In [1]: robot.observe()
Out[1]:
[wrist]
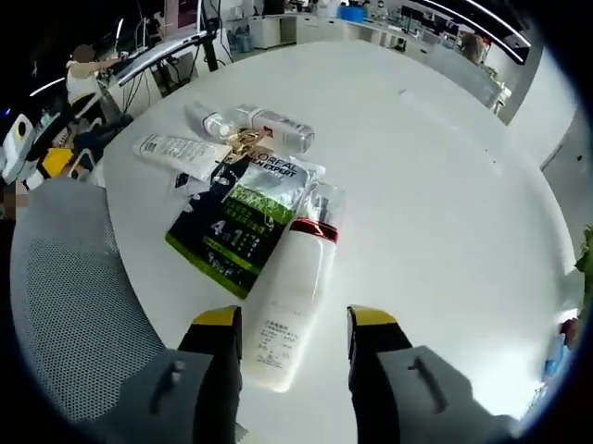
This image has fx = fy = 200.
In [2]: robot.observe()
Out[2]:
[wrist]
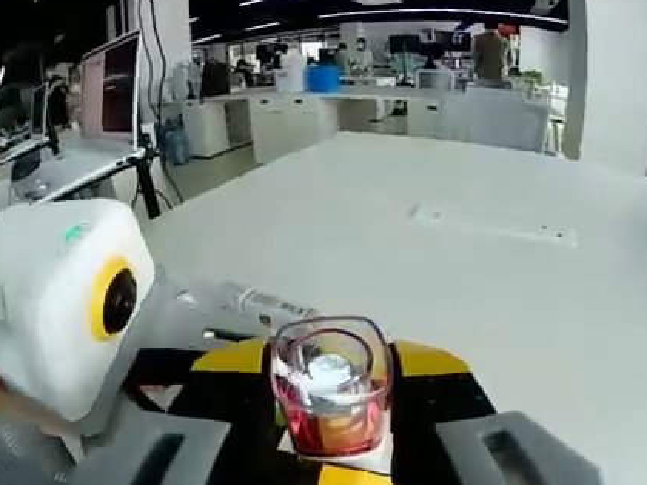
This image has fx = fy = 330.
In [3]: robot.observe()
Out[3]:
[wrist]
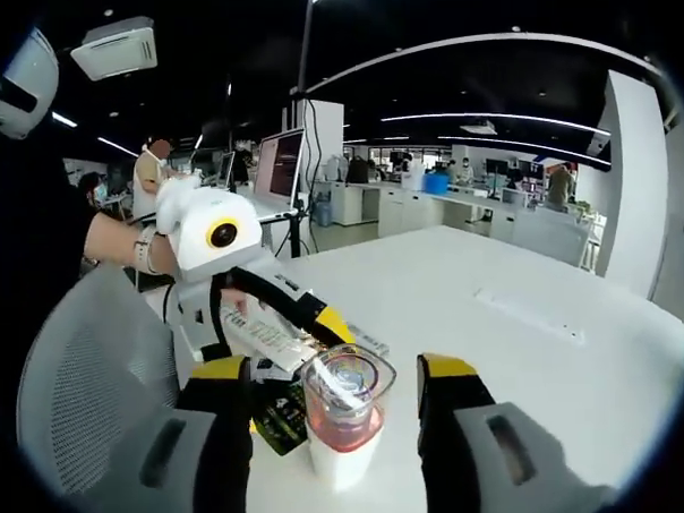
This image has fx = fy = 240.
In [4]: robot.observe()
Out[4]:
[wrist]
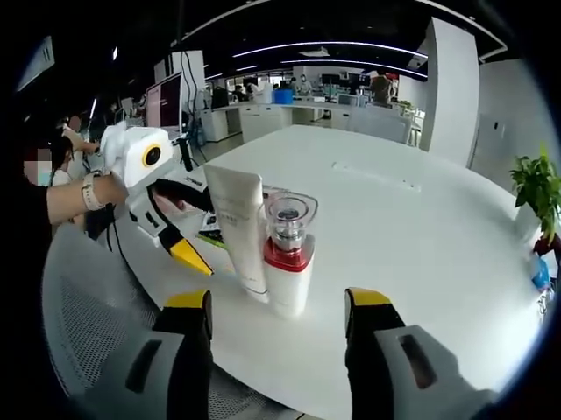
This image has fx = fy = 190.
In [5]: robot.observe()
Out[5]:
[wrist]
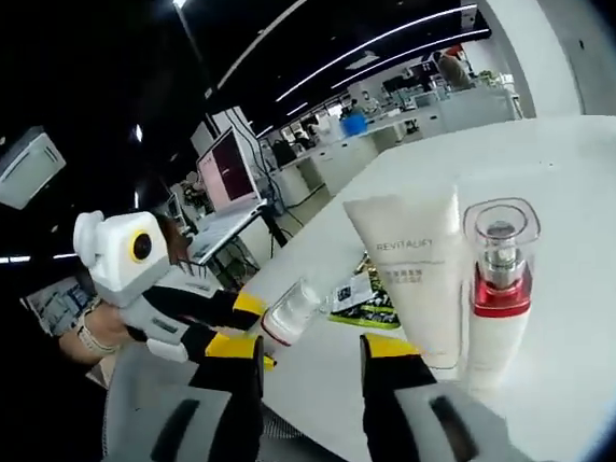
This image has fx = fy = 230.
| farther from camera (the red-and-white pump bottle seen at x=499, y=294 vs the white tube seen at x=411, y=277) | the white tube |
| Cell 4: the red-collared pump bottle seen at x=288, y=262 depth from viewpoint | 13.6 cm |
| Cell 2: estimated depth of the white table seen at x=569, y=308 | 30.3 cm |
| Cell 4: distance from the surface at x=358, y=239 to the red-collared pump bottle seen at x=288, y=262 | 22.6 cm |
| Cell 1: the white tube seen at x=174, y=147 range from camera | 20.9 cm |
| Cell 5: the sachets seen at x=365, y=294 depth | 31.0 cm |
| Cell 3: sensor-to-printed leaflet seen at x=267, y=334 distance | 32.6 cm |
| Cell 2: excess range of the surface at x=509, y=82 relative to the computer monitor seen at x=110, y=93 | 231.4 cm |
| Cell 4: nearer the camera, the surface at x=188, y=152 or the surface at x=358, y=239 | the surface at x=358, y=239 |
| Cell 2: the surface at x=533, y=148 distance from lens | 92.5 cm |
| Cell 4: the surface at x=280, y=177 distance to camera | 51.9 cm |
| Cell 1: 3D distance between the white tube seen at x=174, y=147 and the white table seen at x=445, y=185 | 36.5 cm |
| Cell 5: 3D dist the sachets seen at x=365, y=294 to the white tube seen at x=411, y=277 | 21.1 cm |
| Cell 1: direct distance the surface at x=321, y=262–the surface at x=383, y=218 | 9.6 cm |
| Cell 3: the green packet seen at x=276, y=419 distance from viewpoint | 21.3 cm |
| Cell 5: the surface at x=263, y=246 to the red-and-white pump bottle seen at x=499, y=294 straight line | 212.6 cm |
